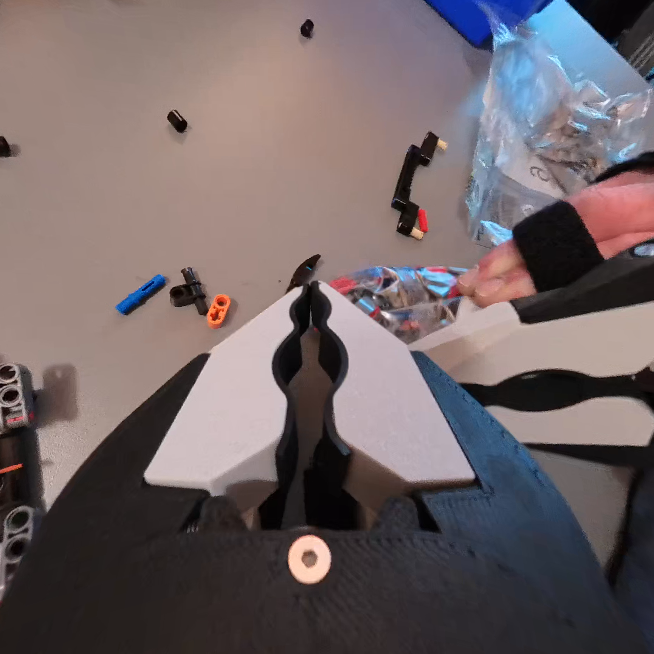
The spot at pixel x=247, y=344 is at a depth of 9.6 centimeters.
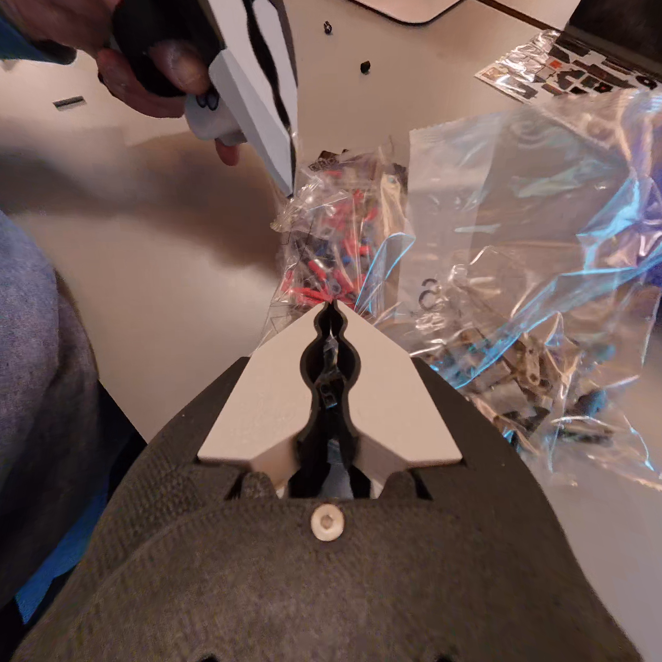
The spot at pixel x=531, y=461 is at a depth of 14.0 centimeters.
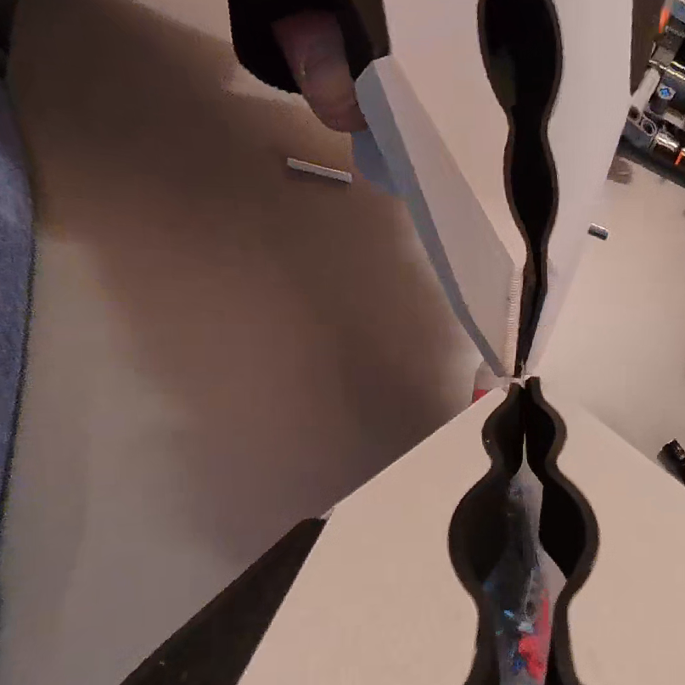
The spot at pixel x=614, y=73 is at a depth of 14.6 centimeters.
